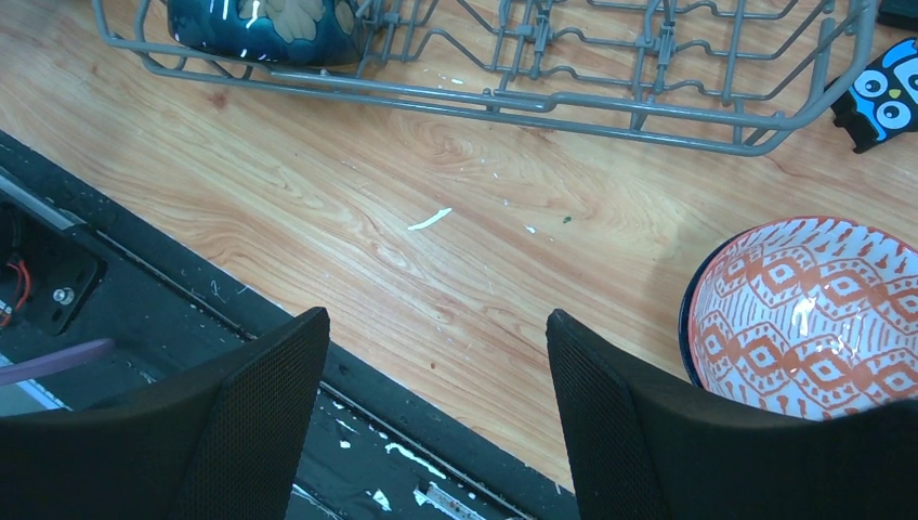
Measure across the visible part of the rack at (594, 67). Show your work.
Real size: about 42.4 cm
Edges: (178, 78), (854, 78)
Size in the image = 854 - 178 = 676 px
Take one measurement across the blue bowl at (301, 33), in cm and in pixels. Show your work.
Real size: about 11.9 cm
Edges: (170, 33), (368, 33)
Size in the image = 368 - 170 = 198 px
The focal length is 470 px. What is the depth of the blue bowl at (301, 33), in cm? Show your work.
Distance = focal length * real size / size in the image = 470 * 11.9 / 198 = 28.2 cm
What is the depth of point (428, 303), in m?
0.327
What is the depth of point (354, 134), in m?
0.356
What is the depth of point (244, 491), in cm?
9.0
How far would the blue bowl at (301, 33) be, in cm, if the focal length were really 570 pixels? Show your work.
Distance = focal length * real size / size in the image = 570 * 11.9 / 198 = 34.3 cm
